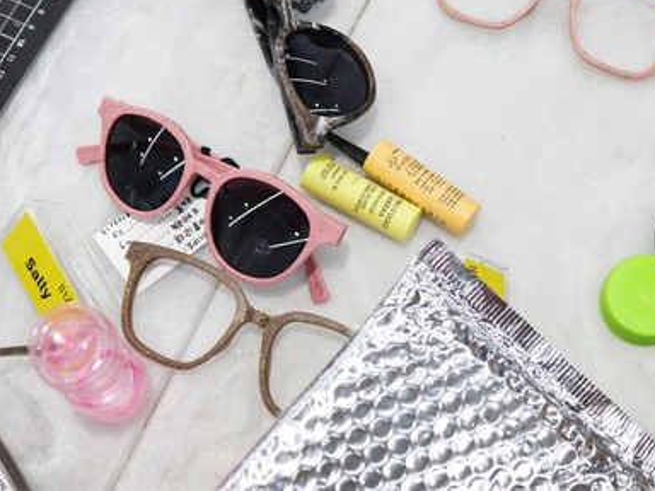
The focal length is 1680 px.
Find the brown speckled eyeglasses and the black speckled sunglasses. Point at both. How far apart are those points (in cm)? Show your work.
Brown speckled eyeglasses: pixel (239, 319), depth ≈ 80.8 cm
Black speckled sunglasses: pixel (294, 41), depth ≈ 85.1 cm
Offset across the image ≈ 13.9 cm
Depth offset = 85.1 - 80.8 = 4.3 cm
Total distance = sqrt(offset across the image^2 + depth offset^2) = sqrt(13.9^2 + 4.3^2) = 14.5 cm
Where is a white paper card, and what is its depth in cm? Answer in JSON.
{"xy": [156, 232], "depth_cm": 84.3}
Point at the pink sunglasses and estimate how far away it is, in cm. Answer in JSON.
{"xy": [234, 196], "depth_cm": 83.1}
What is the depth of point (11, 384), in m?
0.825
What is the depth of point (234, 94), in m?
0.864
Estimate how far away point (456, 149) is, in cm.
84.4
